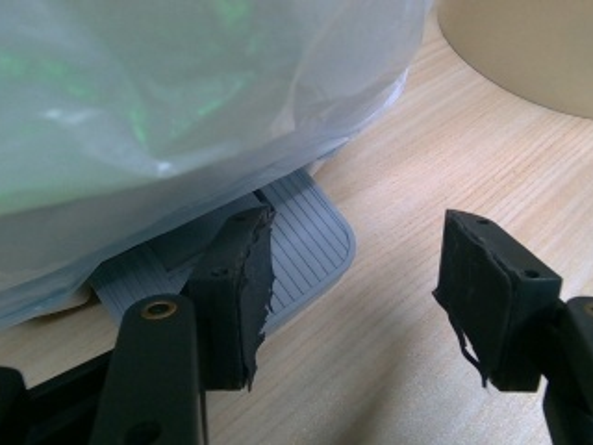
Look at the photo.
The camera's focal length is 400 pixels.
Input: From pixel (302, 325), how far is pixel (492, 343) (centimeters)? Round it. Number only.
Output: 6
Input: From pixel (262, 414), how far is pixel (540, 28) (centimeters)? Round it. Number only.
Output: 18
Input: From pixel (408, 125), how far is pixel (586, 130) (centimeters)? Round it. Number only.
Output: 9
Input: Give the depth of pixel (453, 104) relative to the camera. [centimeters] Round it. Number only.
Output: 18
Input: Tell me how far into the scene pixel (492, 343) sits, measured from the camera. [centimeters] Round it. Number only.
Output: 7
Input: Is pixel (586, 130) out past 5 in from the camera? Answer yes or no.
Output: Yes
